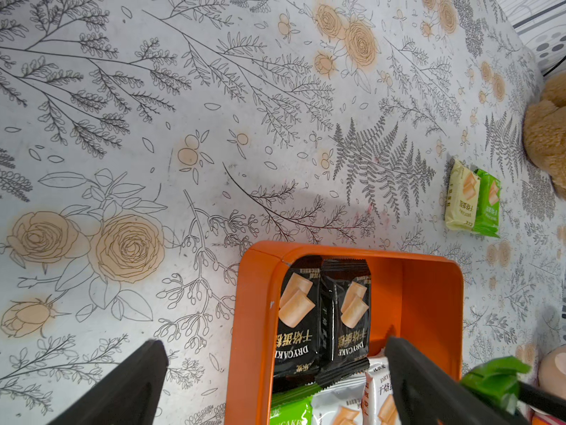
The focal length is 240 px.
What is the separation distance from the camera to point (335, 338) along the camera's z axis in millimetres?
176

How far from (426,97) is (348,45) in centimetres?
12.5

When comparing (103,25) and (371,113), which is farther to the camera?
(371,113)

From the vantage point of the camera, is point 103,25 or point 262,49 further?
point 262,49

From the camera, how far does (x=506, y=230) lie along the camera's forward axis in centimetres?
39.0

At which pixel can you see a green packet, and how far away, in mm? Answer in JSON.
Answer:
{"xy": [486, 202], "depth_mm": 330}

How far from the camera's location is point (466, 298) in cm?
33.1

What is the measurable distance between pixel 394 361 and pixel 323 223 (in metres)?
0.132

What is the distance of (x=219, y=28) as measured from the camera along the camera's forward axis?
17.1 cm

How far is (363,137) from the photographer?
24.2 cm

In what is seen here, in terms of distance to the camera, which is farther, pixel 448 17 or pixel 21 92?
pixel 448 17

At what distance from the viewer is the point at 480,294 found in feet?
1.145

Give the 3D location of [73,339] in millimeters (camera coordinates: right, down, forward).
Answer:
(-118, 67, 127)

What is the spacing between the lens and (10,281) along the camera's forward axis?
0.375ft

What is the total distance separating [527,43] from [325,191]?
0.514 m

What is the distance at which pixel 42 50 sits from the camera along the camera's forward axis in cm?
12.2

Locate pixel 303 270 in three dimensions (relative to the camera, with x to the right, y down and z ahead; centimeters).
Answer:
(1.4, 3.8, 16.7)

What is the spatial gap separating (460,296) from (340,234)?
0.111 m

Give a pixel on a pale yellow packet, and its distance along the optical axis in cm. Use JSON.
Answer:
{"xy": [462, 197], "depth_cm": 30.3}
